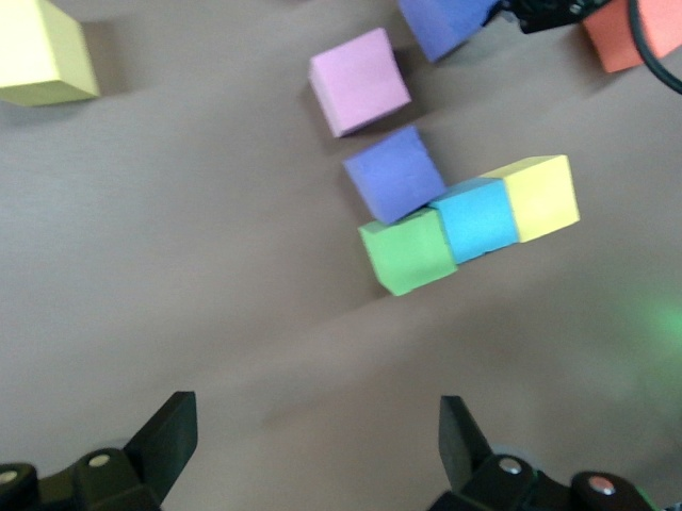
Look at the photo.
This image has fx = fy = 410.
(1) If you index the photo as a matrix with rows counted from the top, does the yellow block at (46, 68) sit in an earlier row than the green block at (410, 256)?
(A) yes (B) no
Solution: (A)
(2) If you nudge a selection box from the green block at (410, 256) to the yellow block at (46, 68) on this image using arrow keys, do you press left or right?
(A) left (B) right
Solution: (A)
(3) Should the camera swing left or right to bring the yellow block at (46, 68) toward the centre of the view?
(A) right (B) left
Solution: (B)
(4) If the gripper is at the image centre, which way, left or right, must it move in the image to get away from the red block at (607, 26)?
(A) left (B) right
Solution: (A)
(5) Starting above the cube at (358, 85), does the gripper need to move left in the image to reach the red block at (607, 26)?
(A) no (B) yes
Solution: (A)
